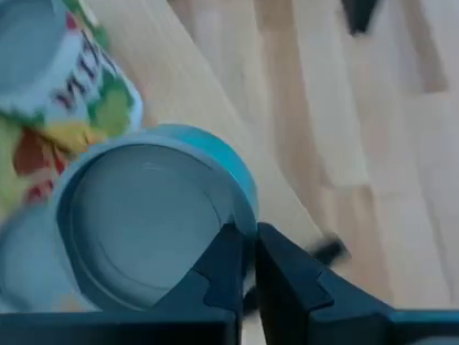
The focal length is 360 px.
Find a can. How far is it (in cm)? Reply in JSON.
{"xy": [60, 87], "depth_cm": 17.8}
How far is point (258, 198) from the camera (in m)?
0.203
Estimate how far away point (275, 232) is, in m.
0.100
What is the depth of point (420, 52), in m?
0.352
